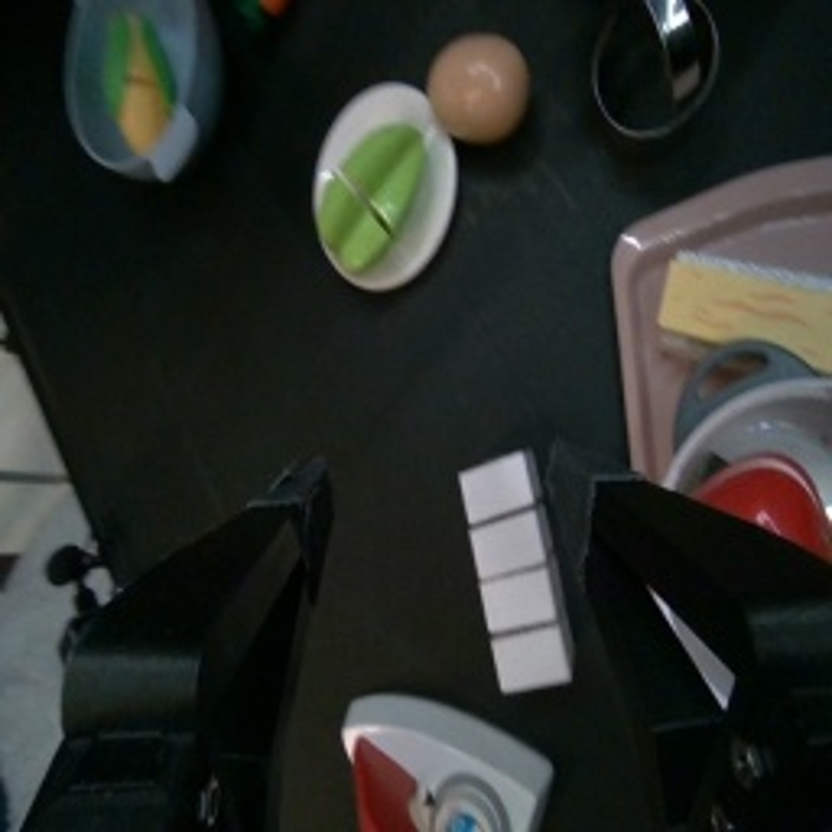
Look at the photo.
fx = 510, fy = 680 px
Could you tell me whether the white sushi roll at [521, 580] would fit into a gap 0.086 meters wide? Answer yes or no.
Yes.
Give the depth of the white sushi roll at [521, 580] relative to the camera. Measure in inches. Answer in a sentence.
The white sushi roll at [521, 580] appears at a camera distance of 10.7 inches.
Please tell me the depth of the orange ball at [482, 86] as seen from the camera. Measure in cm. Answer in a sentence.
The orange ball at [482, 86] sits 30.2 centimeters from the camera.
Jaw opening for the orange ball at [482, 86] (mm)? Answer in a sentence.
The physical width of the orange ball at [482, 86] comes out to 62 millimeters.
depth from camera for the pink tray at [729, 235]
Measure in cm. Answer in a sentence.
The camera is separated from the pink tray at [729, 235] by 27.5 centimeters.
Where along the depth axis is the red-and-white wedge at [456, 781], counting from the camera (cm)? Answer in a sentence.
Seen from the camera, the red-and-white wedge at [456, 781] lies at a depth of 28.7 centimeters.
